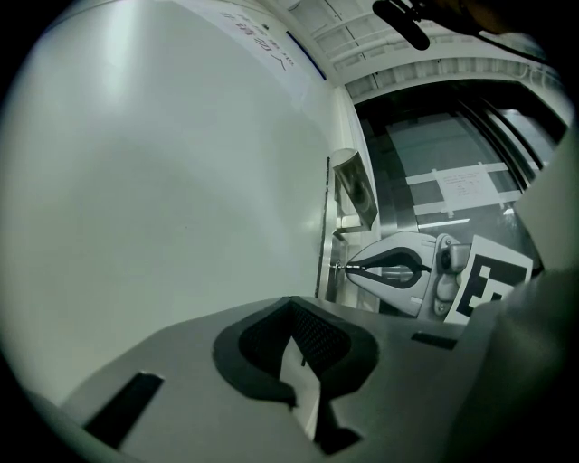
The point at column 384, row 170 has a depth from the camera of fifty-four centimetres.
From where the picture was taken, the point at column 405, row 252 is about fourteen centimetres away.
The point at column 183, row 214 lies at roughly six centimetres from the camera.
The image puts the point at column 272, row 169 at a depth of twelve centimetres.
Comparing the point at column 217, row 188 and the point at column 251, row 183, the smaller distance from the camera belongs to the point at column 217, row 188.
